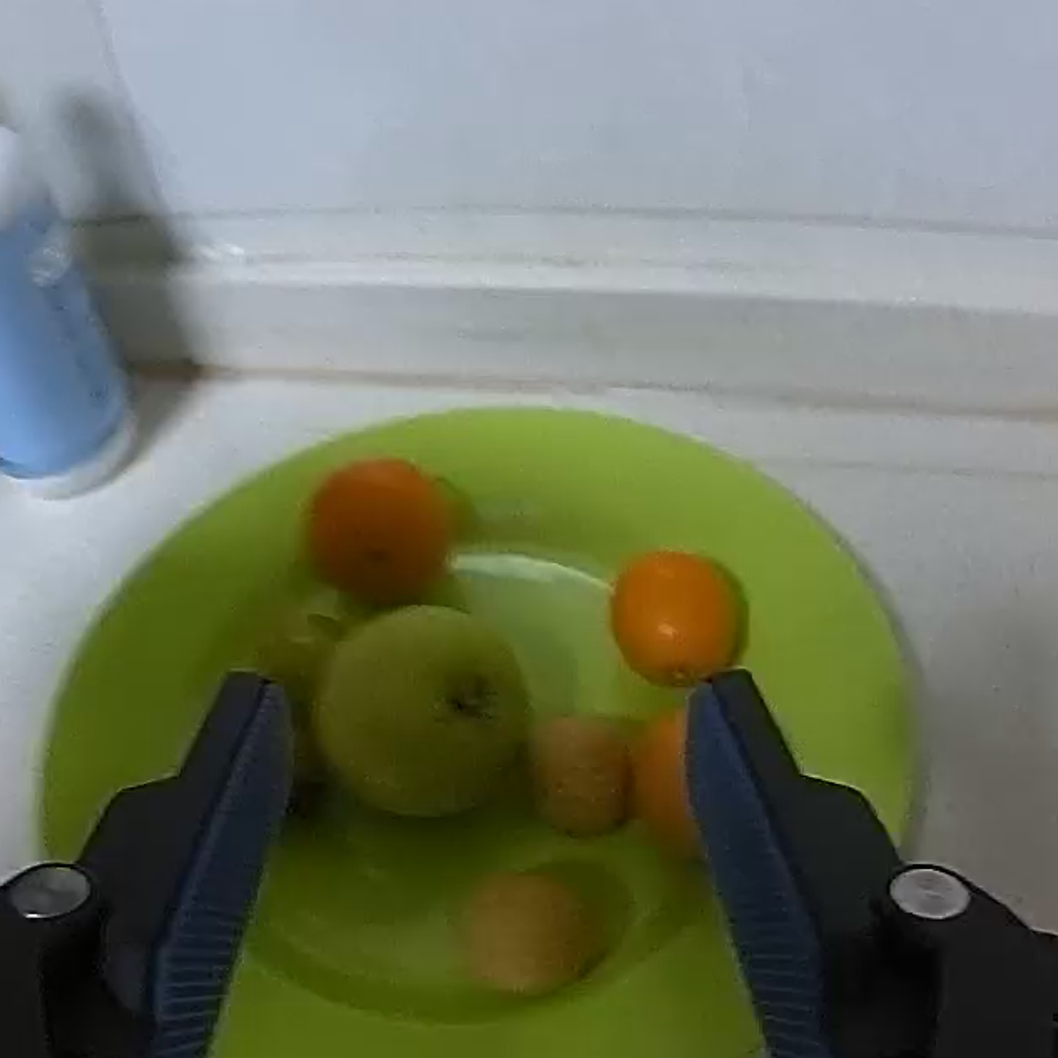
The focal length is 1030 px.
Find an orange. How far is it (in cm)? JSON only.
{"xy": [373, 523], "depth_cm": 27.5}
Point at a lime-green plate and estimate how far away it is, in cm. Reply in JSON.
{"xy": [355, 1028], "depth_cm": 19.3}
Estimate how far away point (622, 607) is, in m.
0.26
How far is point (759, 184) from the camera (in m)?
0.31
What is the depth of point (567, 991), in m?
0.20
